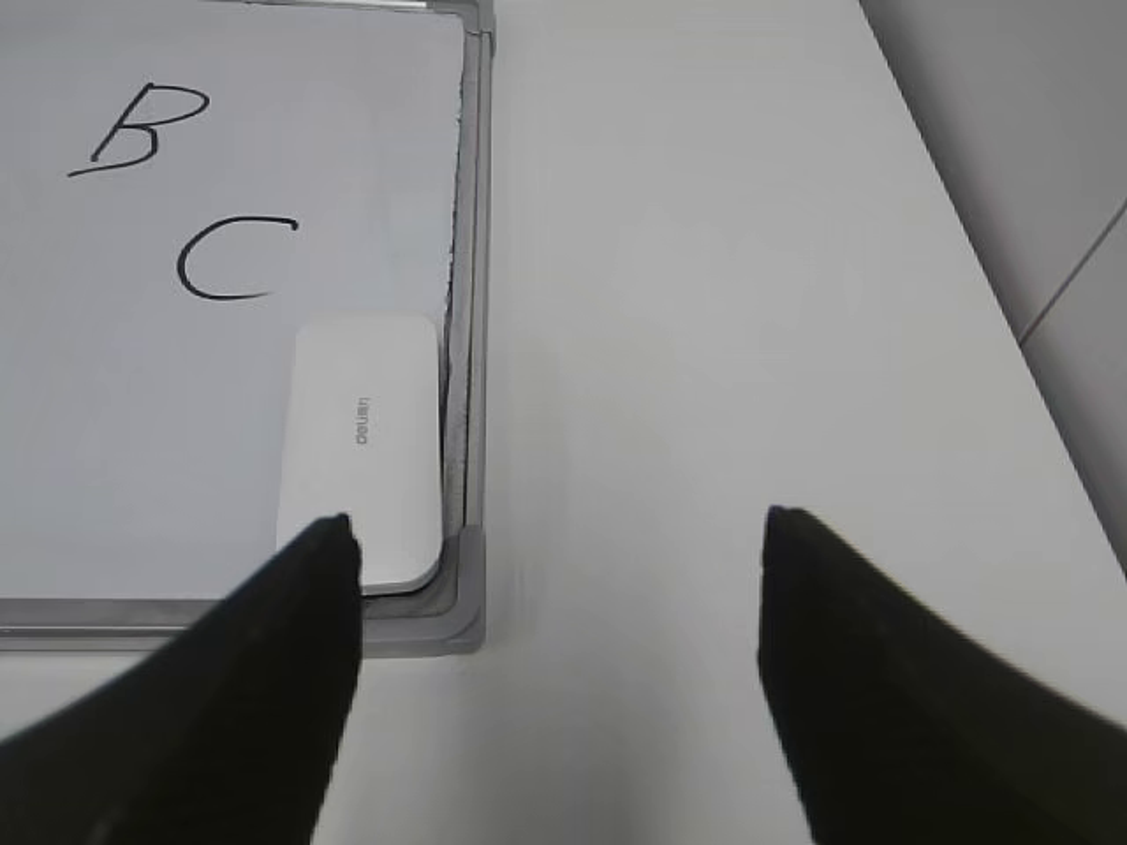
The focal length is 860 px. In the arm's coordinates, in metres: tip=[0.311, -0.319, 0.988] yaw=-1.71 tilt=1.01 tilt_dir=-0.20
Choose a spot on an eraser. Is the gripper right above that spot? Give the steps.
Eraser: pixel (361, 451)
Where the gripper would land: (491, 797)
Error right in the picture ≈ -0.054 m
Error up in the picture ≈ 0.119 m
Picture right, in the arm's axes = (cos(yaw), sin(yaw)) = (cos(-1.71), sin(-1.71)) = (-0.139, -0.990)
Picture up, in the arm's axes = (-sin(yaw), cos(yaw)) = (0.990, -0.139)
Move = error right * picture right + error up * picture up = -0.054 * (-0.139, -0.990) + 0.119 * (0.990, -0.139) = (0.125, 0.037) m
New position = tip + move = (0.311, -0.319) + (0.125, 0.037) = (0.436, -0.282) m
Distance to move = sqrt(0.125^2 + 0.037^2) = 0.130 m
Lined up (within 0.02 m)? 0.130 >= 0.02, so no
